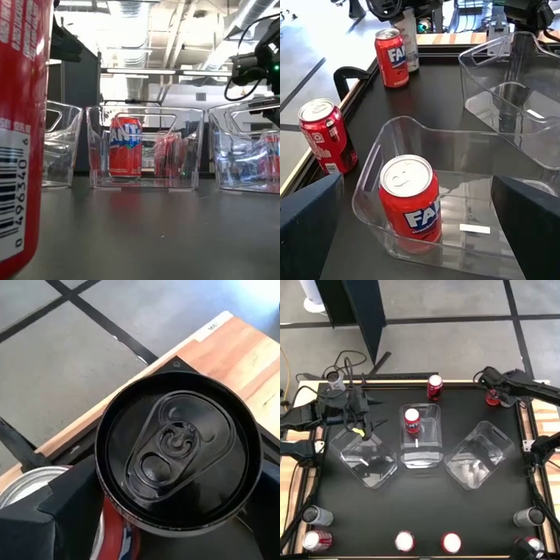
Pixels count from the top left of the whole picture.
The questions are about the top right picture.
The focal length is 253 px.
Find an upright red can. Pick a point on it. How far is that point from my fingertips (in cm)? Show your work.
Where the fingertips would meet: pixel (419, 186), depth ≈ 11.0 cm
Upright red can: pixel (410, 204), depth ≈ 24.2 cm
Forward = object depth − fingertip depth = 24.2 − 11.0 = 13.2 cm
Right of the fingertips ≈ 0.4 cm
Down from the fingertips ≈ 4.0 cm
Distance = √(forward² + right² + down²) = √(13.2² + 0.4² + 4.0²) = 13.8 cm
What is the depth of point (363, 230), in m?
0.361
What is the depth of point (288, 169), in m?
1.577
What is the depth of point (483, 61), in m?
0.494
